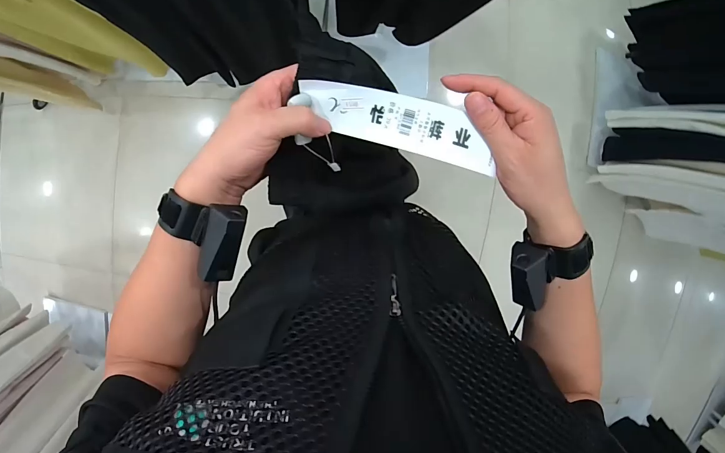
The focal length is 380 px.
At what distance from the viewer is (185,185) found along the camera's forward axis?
30.5 cm

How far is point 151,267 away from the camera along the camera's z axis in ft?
1.03

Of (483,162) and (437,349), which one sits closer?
(437,349)

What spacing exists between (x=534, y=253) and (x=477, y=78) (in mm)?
150

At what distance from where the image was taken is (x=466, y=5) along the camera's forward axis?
77.6cm

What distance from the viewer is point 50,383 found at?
918 mm

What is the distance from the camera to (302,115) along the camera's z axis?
28.9cm

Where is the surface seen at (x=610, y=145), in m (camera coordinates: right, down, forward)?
(1.071, -0.366, 1.364)

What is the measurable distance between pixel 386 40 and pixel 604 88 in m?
1.03

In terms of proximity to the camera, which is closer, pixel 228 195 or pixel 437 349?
pixel 437 349

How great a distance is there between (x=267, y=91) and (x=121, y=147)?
1.39 metres

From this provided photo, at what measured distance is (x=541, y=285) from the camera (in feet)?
1.06

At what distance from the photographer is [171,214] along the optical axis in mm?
304

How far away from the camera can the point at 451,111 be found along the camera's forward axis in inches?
12.05

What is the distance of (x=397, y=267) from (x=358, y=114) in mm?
130

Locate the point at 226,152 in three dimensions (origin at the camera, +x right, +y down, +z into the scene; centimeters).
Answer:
(-10.7, -6.1, 29.0)

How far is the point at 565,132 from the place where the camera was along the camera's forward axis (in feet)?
4.85

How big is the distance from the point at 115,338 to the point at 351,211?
0.896 feet

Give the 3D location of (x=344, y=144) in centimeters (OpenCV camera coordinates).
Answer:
(-1.5, -7.5, 34.6)

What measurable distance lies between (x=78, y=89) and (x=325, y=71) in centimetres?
149.5
